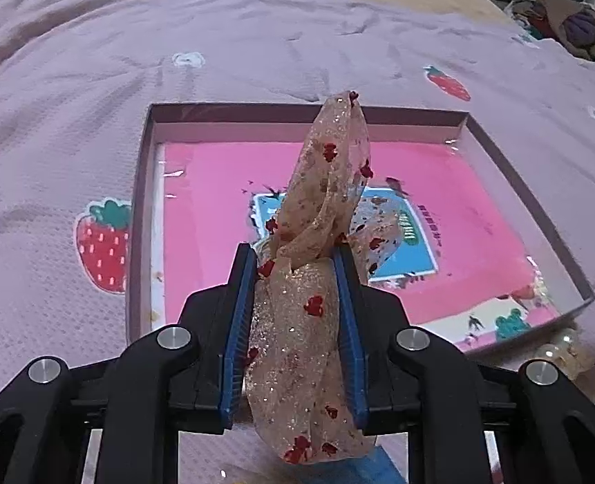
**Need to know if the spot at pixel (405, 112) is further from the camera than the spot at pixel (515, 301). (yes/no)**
yes

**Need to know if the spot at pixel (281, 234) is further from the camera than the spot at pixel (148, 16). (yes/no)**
no

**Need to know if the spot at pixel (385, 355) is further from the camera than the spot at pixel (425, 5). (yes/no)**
no

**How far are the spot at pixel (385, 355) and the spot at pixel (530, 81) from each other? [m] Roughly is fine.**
approximately 0.62 m

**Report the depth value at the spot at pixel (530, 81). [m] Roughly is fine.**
approximately 0.53 m

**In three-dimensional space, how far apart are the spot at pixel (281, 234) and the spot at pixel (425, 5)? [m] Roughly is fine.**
approximately 0.75 m

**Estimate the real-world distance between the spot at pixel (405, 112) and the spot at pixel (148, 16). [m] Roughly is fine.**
approximately 0.33 m

